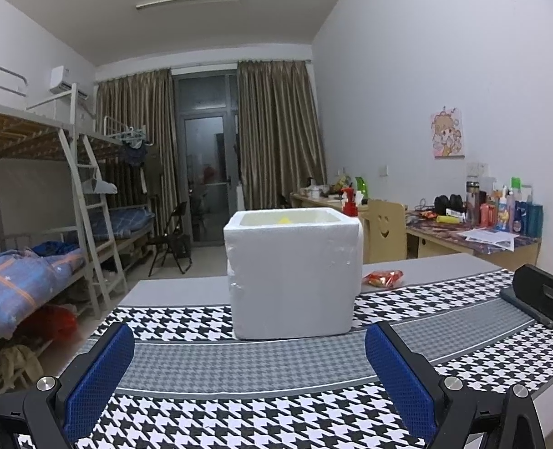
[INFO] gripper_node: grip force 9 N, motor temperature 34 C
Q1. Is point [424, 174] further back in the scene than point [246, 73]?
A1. No.

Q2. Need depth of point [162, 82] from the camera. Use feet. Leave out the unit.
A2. 11.4

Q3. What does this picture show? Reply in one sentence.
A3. A dorm-like room with bunk beds, curtains and desks, seen past two blue-padded gripper fingers facing a white foam box on a table with a black-and-white patterned cover.

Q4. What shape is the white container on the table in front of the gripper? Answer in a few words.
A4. Boxy, with an open top

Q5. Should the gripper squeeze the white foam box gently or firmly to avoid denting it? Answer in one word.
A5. Gently

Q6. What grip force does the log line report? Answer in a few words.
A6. 9 N

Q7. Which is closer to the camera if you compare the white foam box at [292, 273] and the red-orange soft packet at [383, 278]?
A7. white foam box

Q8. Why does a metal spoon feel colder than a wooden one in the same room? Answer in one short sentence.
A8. Metal conducts heat away from your hand faster than wood does.

